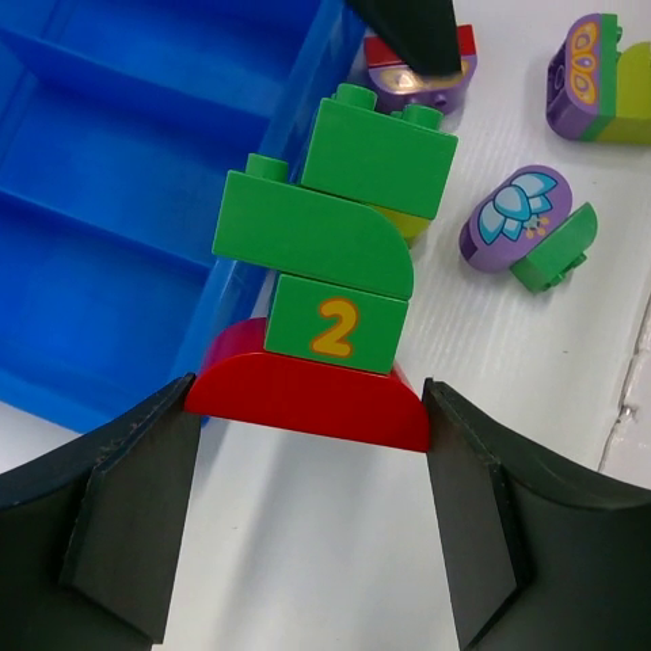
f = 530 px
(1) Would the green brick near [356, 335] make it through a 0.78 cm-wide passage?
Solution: no
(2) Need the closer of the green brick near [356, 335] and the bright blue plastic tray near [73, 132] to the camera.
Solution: I'd say the green brick.
